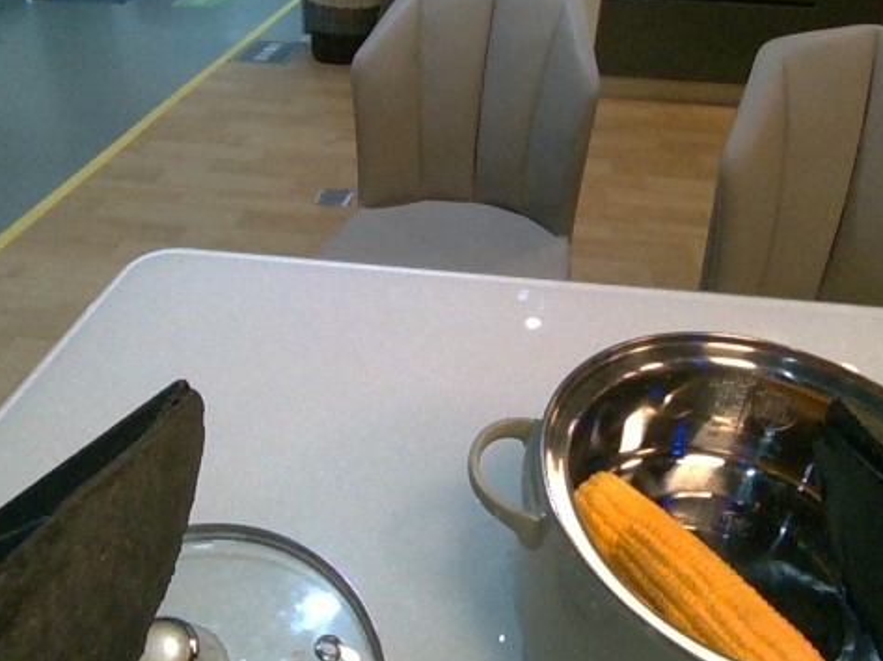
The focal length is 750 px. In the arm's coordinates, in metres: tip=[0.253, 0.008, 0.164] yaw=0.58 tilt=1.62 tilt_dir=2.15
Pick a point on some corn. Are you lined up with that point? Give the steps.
Corn: pixel (692, 580)
Where the gripper would land, going straight down: below the image
Gap right in the image ~ 0.116 m
Gap up in the image ~ 0.153 m
Image right, in the arm's axes = (cos(yaw), sin(yaw)) = (cos(0.58), sin(0.58)) = (0.836, 0.548)
Image up, in the arm's axes = (-sin(yaw), cos(yaw)) = (-0.548, 0.836)
Move = gap right * image right + gap up * image up = 0.116 * (0.836, 0.548) + 0.153 * (-0.548, 0.836) = (0.013, 0.191) m
Target = tip + move = (0.253, 0.008) + (0.013, 0.191) = (0.266, 0.199) m
Distance to move = sqrt(0.013**2 + 0.191**2) = 0.191 m
Lined up (within 0.02 m)? 0.191 >= 0.02, so no
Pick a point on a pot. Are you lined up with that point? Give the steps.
Pot: pixel (561, 620)
Where the gripper would land, going straight down: below the image
Gap right in the image ~ 0.061 m
Gap up in the image ~ 0.162 m
Image right, in the arm's axes = (cos(yaw), sin(yaw)) = (cos(0.58), sin(0.58)) = (0.836, 0.548)
Image up, in the arm's axes = (-sin(yaw), cos(yaw)) = (-0.548, 0.836)
Move = gap right * image right + gap up * image up = 0.061 * (0.836, 0.548) + 0.162 * (-0.548, 0.836) = (-0.038, 0.169) m
Target = tip + move = (0.253, 0.008) + (-0.038, 0.169) = (0.215, 0.177) m
Distance to move = sqrt((-0.038)**2 + 0.169**2) = 0.173 m
Lined up (within 0.02 m)? 0.173 >= 0.02, so no
